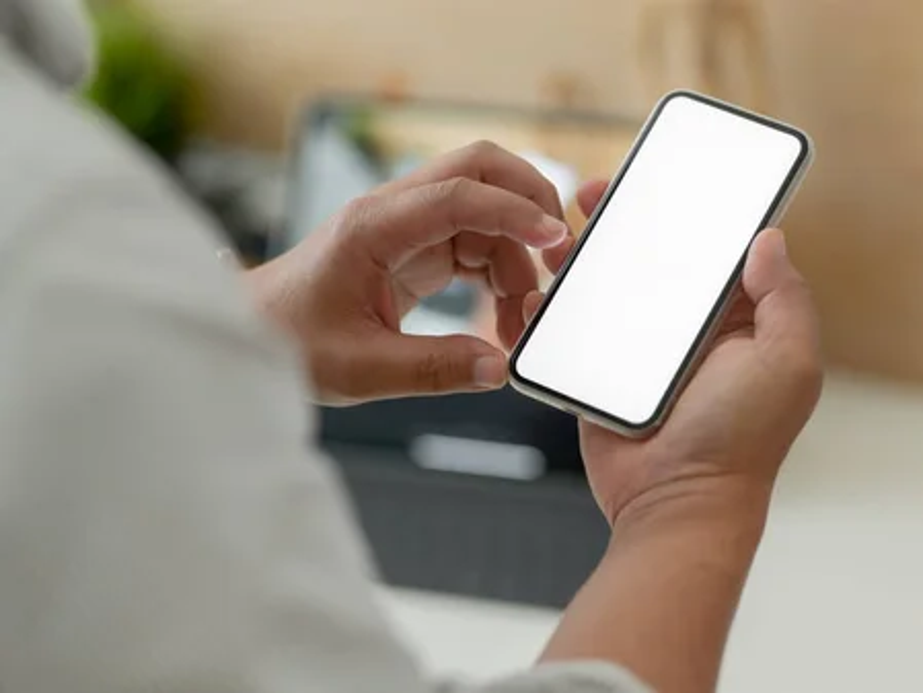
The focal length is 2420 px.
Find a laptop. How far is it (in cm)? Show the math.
Pixel: (457, 447)
Endpoints: (420, 101), (490, 595)
Span in pixels = sqrt((490 - 420)^2 + (595 - 101)^2) = 499 px
True span: about 25.6 cm
Distance from the camera = focal length * true span / span in pixels = 2420 * 25.6 / 499 = 124.2 cm
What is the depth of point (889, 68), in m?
1.344
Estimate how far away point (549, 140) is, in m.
1.406
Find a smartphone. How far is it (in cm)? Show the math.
Pixel: (658, 264)
Endpoints: (564, 408), (753, 116)
Span in pixels = sqrt((753 - 564)^2 + (408 - 116)^2) = 348 px
True span: about 14.2 cm
Distance from the camera = focal length * true span / span in pixels = 2420 * 14.2 / 348 = 98.7 cm
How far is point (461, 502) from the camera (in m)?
1.211
